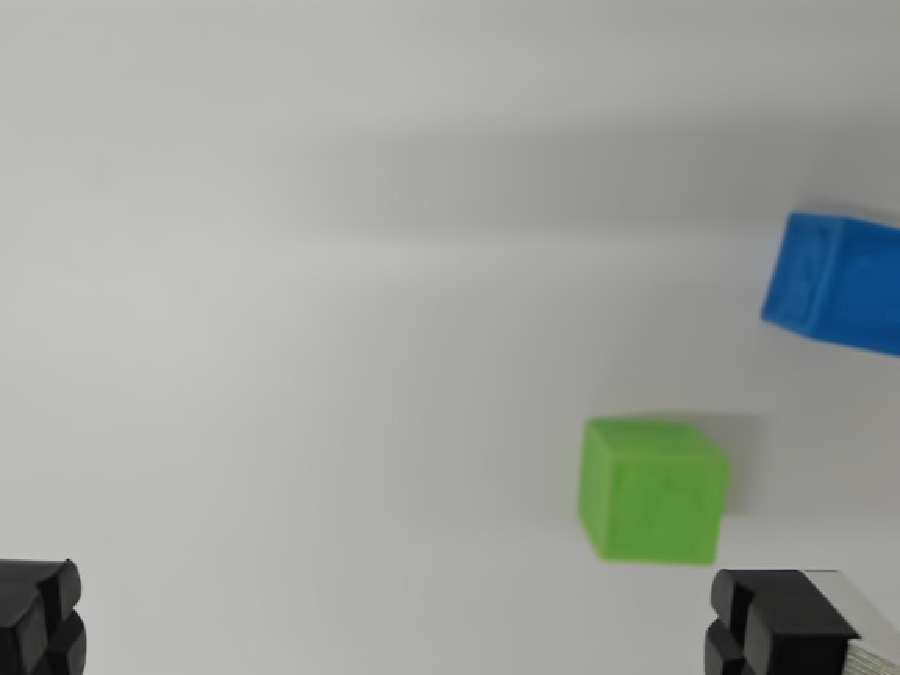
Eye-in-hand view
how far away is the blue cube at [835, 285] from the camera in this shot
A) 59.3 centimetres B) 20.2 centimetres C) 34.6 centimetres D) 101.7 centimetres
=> C
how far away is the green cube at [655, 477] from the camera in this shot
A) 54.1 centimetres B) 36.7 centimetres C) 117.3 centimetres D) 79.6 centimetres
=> B
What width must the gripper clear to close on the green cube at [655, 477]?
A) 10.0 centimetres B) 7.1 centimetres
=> B
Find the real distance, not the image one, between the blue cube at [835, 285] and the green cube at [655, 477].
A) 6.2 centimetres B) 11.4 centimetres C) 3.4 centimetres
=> B
